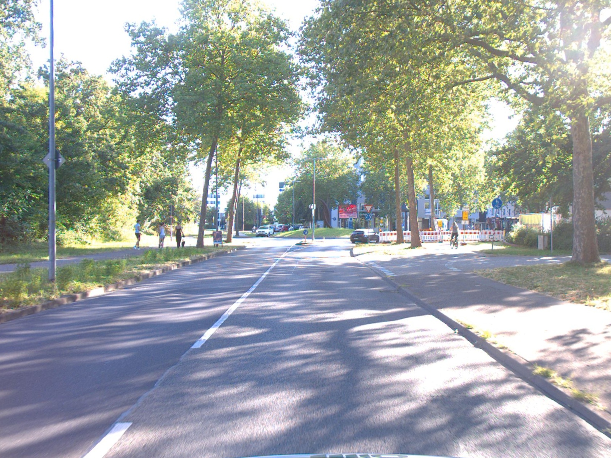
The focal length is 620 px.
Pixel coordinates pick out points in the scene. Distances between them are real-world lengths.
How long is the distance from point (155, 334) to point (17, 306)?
396 cm

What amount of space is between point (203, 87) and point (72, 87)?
24.1 m

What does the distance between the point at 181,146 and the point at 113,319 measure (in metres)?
28.3

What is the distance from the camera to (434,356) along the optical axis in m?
7.44

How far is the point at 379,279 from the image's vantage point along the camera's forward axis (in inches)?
733

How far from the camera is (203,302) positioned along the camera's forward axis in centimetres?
1241

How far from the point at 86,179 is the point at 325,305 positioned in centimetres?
3815

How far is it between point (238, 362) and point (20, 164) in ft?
99.0

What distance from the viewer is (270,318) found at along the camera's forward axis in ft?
32.9

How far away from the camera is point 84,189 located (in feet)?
144

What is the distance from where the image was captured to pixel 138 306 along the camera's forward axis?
38.5 ft

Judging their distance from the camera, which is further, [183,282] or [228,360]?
[183,282]

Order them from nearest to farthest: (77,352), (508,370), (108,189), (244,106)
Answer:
(508,370) < (77,352) < (244,106) < (108,189)

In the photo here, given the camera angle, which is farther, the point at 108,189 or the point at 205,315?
the point at 108,189

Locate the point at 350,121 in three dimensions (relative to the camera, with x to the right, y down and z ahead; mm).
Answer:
(2989, -6781, 40546)

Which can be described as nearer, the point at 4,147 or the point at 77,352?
the point at 77,352

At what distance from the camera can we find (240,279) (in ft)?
58.0

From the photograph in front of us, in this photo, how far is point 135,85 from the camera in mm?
34911

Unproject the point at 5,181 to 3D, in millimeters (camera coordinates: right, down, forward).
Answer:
(-15710, -2345, 32835)

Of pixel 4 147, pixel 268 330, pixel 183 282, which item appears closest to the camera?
pixel 268 330

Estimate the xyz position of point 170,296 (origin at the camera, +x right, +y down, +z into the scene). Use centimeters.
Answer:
(-292, 139, 1348)

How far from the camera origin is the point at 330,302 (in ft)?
41.2

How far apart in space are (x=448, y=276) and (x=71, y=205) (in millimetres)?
32766
